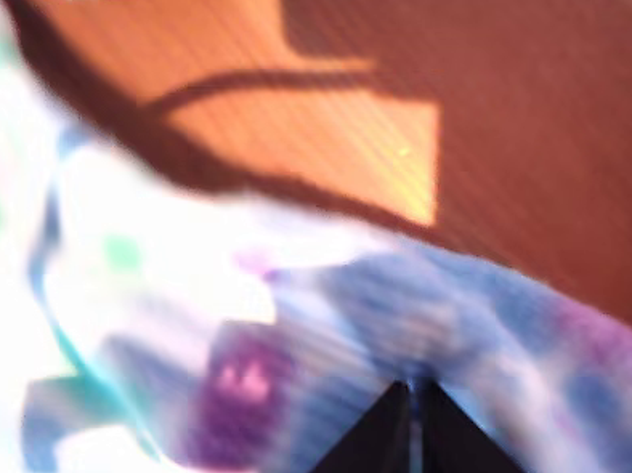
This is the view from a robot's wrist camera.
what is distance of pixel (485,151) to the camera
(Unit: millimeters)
133 millimeters

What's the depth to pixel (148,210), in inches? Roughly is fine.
6 inches

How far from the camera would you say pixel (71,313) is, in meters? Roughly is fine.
0.15 meters

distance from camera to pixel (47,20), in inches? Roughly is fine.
6 inches

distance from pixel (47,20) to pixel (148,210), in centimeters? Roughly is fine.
5 centimeters

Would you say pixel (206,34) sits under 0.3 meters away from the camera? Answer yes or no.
yes

